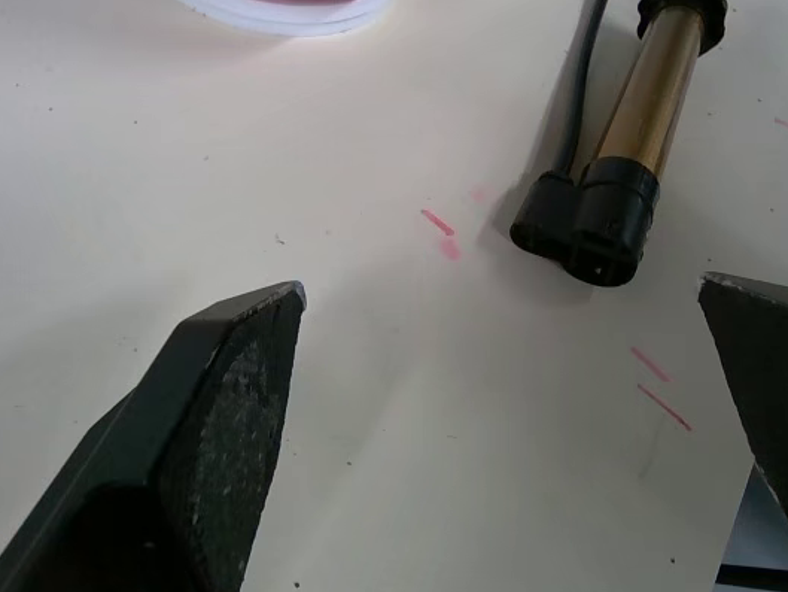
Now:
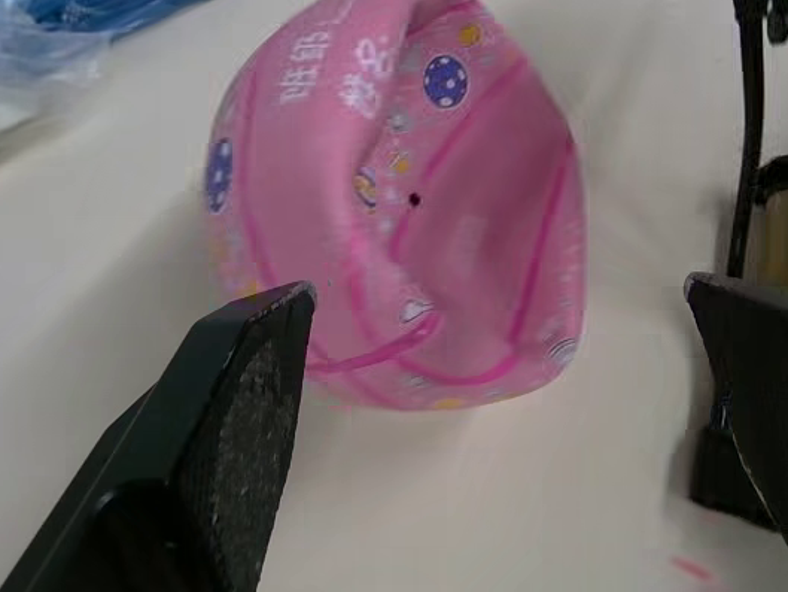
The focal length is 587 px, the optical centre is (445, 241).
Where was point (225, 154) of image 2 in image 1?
out of view
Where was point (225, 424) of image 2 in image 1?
on the gripper
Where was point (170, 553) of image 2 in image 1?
on the gripper
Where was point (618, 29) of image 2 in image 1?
out of view
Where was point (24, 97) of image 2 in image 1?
out of view
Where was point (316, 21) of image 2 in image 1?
out of view
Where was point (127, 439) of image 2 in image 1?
on the gripper
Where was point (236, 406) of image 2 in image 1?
on the gripper
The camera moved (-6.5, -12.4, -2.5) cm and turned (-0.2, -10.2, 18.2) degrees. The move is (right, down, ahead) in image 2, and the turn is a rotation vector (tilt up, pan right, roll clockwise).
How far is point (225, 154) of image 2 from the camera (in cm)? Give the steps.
Match in image 1: out of view, so can't triangulate
Depth ≈ 17.4 cm
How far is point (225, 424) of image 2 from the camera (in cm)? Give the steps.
Match in image 1: it moves with the camera, so can't triangulate
Depth ≈ 6.3 cm
